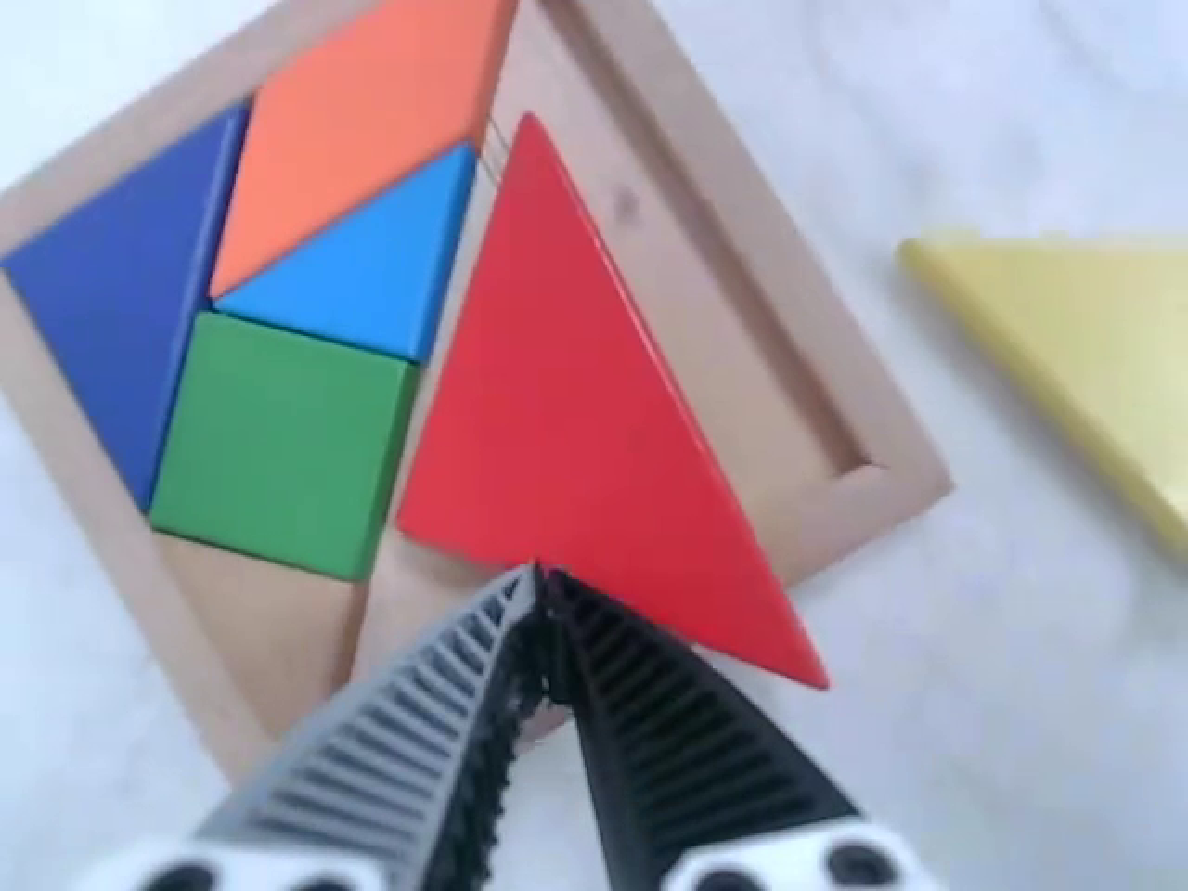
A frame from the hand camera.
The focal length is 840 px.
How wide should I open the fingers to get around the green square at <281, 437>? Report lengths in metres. around 0.038 metres
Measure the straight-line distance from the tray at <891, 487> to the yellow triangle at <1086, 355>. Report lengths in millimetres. around 34 millimetres
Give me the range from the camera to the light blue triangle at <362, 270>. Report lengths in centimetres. around 13.8 centimetres
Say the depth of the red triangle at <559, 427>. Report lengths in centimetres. around 13.4 centimetres
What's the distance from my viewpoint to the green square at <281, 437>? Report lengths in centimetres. around 13.8 centimetres
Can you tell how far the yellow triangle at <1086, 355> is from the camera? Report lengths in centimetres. around 12.6 centimetres
